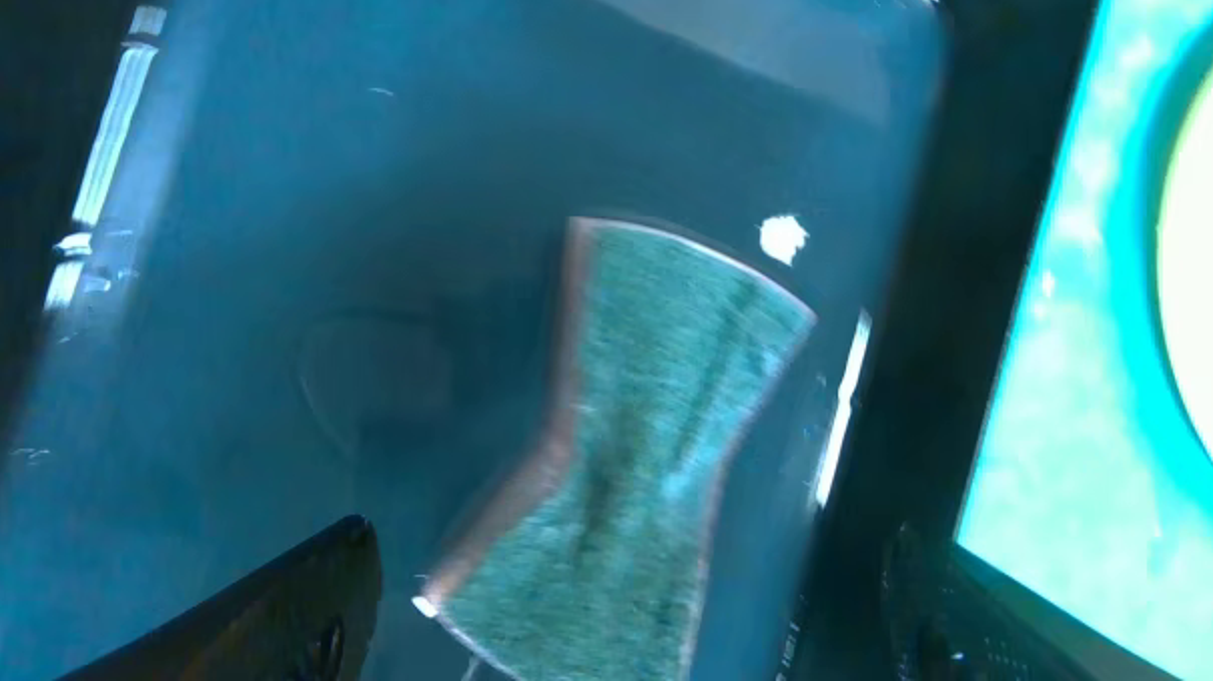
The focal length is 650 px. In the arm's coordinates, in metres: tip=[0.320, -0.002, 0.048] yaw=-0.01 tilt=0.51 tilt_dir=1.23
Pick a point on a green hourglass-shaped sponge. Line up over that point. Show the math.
Green hourglass-shaped sponge: pixel (634, 441)
Spot straight below the gripper: (597, 491)
Gap right in the image ≈ 0.008 m
Gap up in the image ≈ 0.010 m
Image right, in the arm's axes = (cos(yaw), sin(yaw)) = (cos(-0.01), sin(-0.01)) = (1.000, -0.010)
Image up, in the arm's axes = (-sin(yaw), cos(yaw)) = (0.010, 1.000)
Move = gap right × image right + gap up × image up = 0.008 × (1.000, -0.010) + 0.010 × (0.010, 1.000) = (0.008, 0.010) m
Target = tip + move = (0.320, -0.002) + (0.008, 0.010) = (0.328, 0.008) m
Length of the move = √(0.008² + 0.010²) = 0.013 m
Lined up before moving (within 0.02 m)? 0.013 < 0.02, so yes
